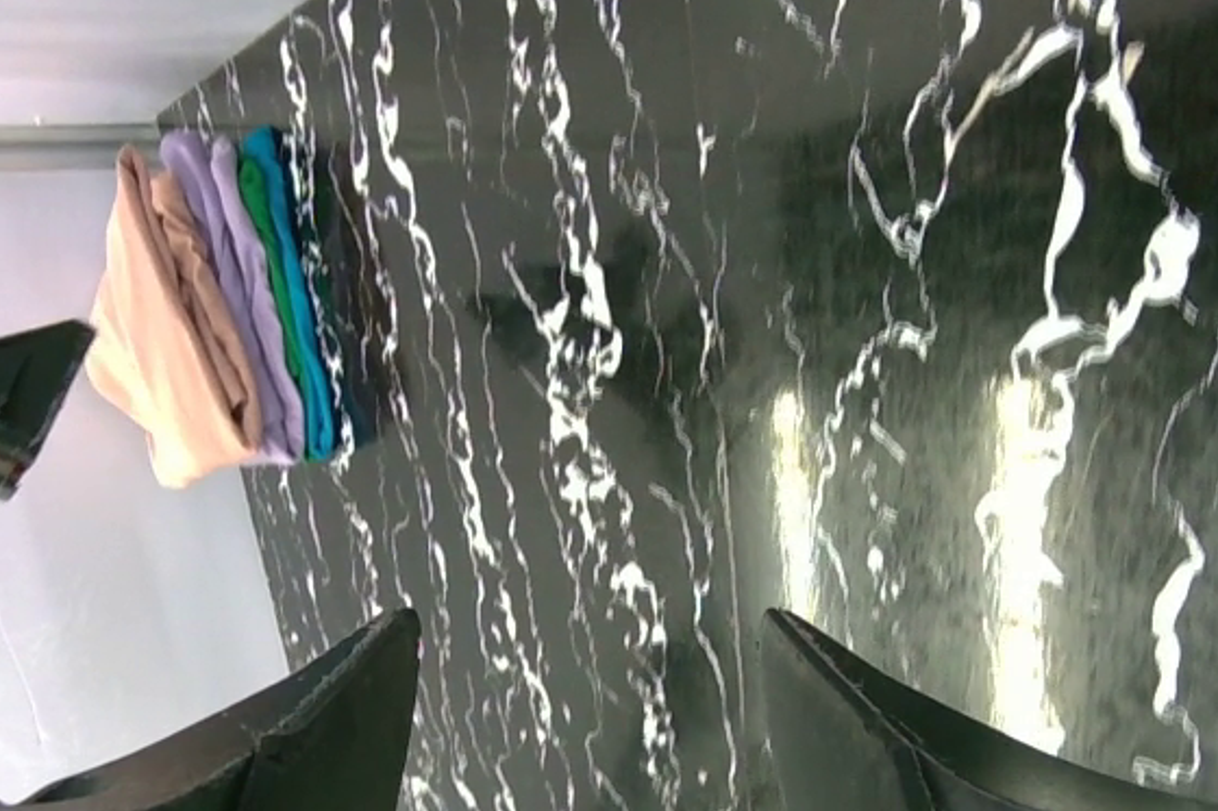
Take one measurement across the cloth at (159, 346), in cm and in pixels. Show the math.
Real size ≈ 18.9 cm
Opposite edges: (111, 214), (206, 473)
Size in the image = sqrt((206 - 111)^2 + (473 - 214)^2) = 276 px
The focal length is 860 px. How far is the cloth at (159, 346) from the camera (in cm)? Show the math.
Depth = focal length * real size / size in the image = 860 * 18.9 / 276 = 58.9 cm
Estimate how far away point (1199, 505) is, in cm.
22.6
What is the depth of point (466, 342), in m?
0.461
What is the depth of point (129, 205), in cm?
54.8
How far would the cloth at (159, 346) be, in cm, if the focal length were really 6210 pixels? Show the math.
Depth = focal length * real size / size in the image = 6210 * 18.9 / 276 = 425.2 cm
